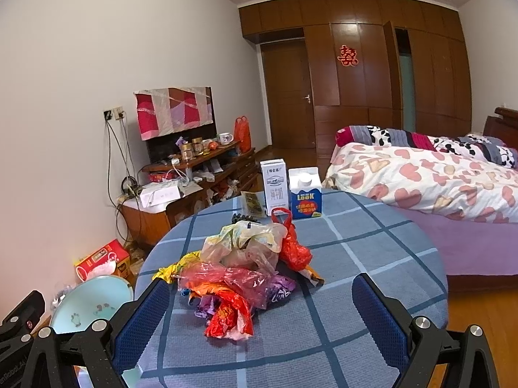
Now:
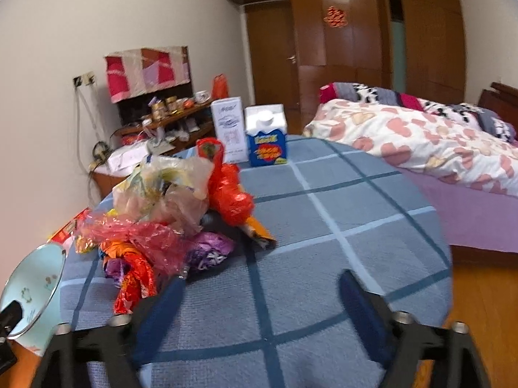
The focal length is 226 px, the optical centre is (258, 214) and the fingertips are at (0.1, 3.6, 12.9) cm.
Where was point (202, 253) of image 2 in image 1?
[275, 289]
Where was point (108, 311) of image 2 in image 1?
[196, 335]
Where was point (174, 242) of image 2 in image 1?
[262, 283]
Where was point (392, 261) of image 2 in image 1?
[404, 292]
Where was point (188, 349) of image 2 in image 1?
[272, 356]
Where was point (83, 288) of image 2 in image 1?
[165, 318]
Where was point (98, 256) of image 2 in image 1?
[178, 292]
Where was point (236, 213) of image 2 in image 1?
[301, 262]
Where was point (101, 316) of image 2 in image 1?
[190, 339]
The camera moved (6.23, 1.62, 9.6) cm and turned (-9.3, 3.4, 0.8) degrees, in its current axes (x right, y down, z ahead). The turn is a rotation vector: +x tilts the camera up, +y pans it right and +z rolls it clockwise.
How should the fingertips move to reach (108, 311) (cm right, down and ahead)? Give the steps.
Match in image 1: (196, 335)
Lens distortion: too large to triangulate
Depth ≈ 18.4 cm
Right of the camera ≈ -15.9 cm
Down from the camera ≈ 10.3 cm
Offset = (right, down, depth) − fingertips = (-15.9, 10.3, 18.4) − (0.1, 3.6, 12.9) = (-16.0, 6.7, 5.5) cm
Is that point where the fingertips would close? no
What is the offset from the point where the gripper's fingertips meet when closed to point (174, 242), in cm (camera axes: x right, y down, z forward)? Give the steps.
Match in image 1: (262, 283)
Lens distortion: too large to triangulate
Depth ≈ 18.8 cm
Right of the camera ≈ -7.4 cm
Down from the camera ≈ 2.4 cm
Offset = (right, down, depth) − fingertips = (-7.4, 2.4, 18.8) − (0.1, 3.6, 12.9) = (-7.5, -1.2, 5.9) cm
Is that point where the fingertips would close? no
